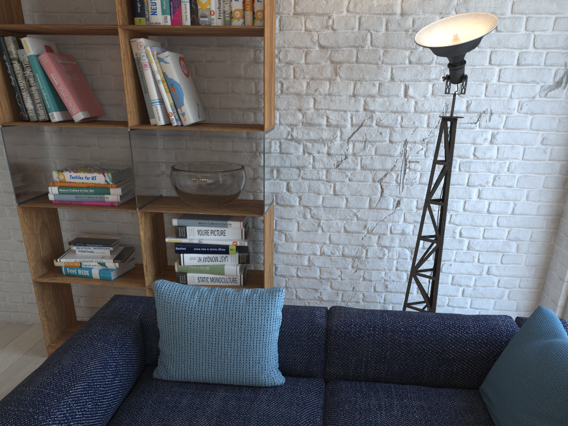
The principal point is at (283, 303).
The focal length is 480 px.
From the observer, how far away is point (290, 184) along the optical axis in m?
2.76

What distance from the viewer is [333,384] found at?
201 centimetres

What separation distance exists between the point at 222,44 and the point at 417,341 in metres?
1.81

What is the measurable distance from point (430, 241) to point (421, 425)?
104cm

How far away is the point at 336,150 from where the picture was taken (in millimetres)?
2657

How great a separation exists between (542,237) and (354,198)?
1082 millimetres

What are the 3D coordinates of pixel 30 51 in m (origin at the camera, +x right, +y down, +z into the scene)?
(-1.20, -1.19, 2.30)

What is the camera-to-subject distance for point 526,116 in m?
2.49

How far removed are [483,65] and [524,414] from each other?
70.6 inches

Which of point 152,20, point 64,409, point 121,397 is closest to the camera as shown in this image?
point 64,409

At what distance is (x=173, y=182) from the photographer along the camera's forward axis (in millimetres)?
2494

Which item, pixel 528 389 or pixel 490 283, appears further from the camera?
pixel 490 283

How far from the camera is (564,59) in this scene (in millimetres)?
2371

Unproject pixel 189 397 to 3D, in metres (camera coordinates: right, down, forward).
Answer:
(-0.36, 0.37, 1.86)

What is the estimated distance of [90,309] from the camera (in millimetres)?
3231

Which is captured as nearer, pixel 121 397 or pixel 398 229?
pixel 121 397

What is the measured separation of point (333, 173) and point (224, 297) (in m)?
1.20

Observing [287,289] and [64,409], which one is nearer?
[64,409]

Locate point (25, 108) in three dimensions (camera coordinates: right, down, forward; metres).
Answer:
(-1.29, -0.97, 2.42)

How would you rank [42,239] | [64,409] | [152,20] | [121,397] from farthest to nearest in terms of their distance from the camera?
1. [42,239]
2. [152,20]
3. [121,397]
4. [64,409]

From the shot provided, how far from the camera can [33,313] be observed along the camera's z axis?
3.29 m

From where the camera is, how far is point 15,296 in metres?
3.25

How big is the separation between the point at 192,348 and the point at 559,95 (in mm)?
2202
